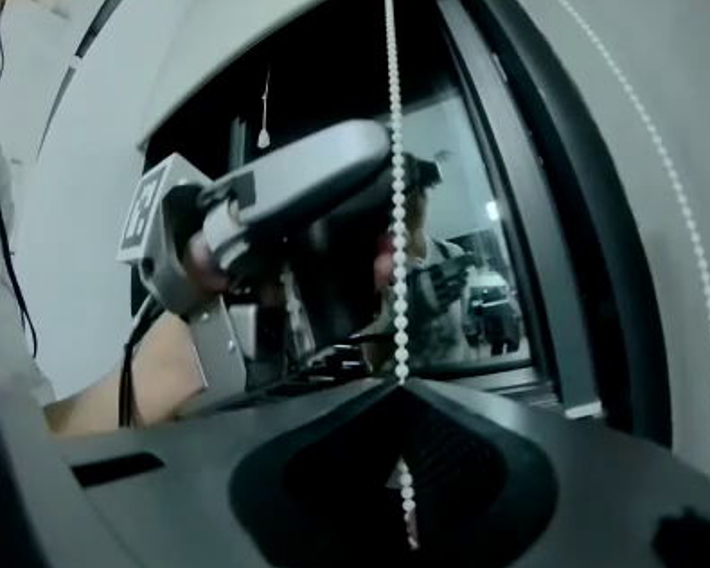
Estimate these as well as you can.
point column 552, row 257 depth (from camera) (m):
0.198
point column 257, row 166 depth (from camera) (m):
0.125
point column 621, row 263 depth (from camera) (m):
0.141
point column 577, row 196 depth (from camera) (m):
0.162
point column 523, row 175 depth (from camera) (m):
0.208
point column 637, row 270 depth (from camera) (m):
0.133
